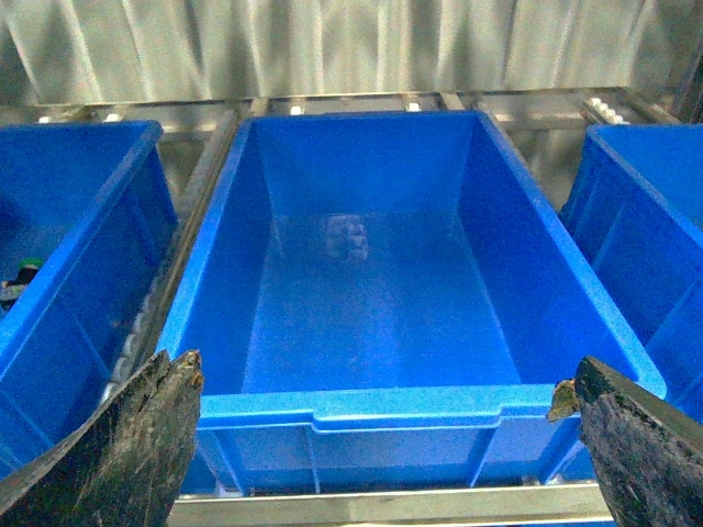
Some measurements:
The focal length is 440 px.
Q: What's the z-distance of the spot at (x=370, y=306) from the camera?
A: 0.611 metres
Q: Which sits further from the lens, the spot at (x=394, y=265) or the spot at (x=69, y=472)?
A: The spot at (x=394, y=265)
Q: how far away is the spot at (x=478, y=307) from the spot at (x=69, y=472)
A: 0.575 metres
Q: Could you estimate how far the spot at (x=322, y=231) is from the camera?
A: 0.753 metres
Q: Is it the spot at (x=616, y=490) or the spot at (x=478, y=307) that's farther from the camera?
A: The spot at (x=478, y=307)
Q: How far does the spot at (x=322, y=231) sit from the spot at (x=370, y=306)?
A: 0.200 metres
